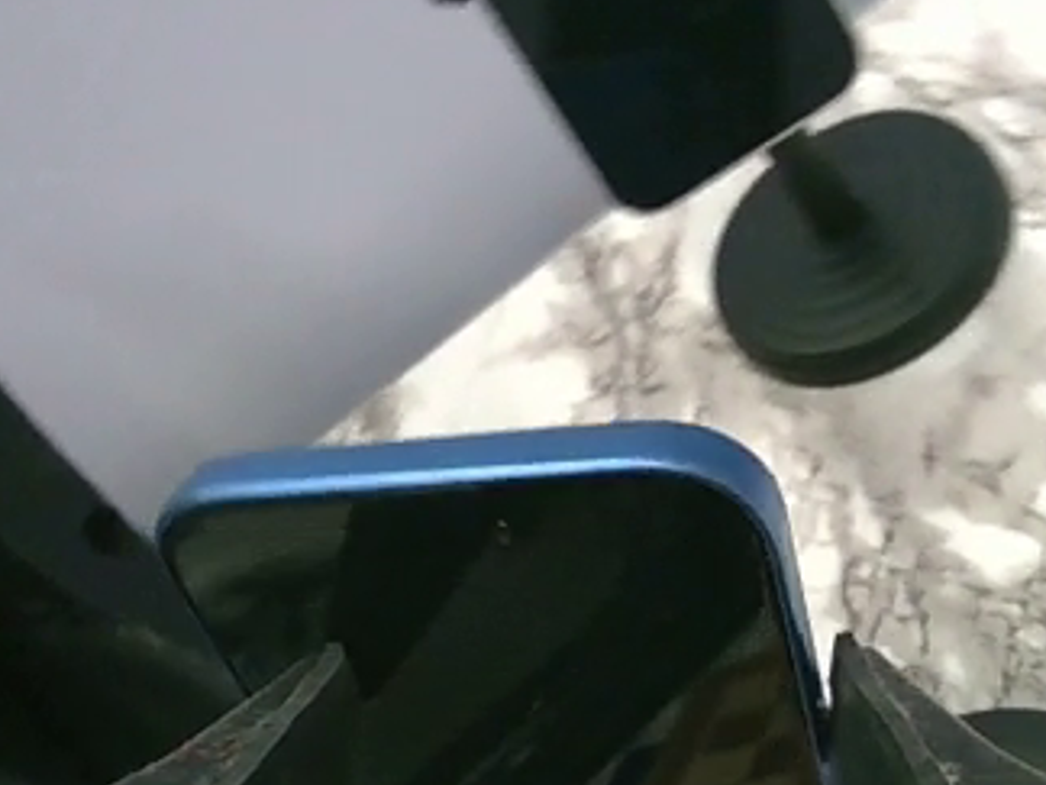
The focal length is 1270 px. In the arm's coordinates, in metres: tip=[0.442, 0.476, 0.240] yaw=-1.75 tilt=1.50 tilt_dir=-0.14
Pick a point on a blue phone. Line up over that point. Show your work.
Blue phone: pixel (479, 541)
Spot straight below the gripper: (592, 678)
Gap right in the image ≈ 0.000 m
Gap up in the image ≈ 0.005 m
Image right, in the arm's axes = (cos(yaw), sin(yaw)) = (cos(-1.75), sin(-1.75)) = (-0.178, -0.984)
Image up, in the arm's axes = (-sin(yaw), cos(yaw)) = (0.984, -0.178)
Move = gap right · image right + gap up · image up = 0.000 · (-0.178, -0.984) + 0.005 · (0.984, -0.178) = (0.005, -0.001) m
Target = tip + move = (0.442, 0.476) + (0.005, -0.001) = (0.447, 0.475) m
Distance to move = √(0.005² + (-0.001)²) = 0.005 m
Already lined up (within 0.02 m)? 0.005 < 0.02, so yes
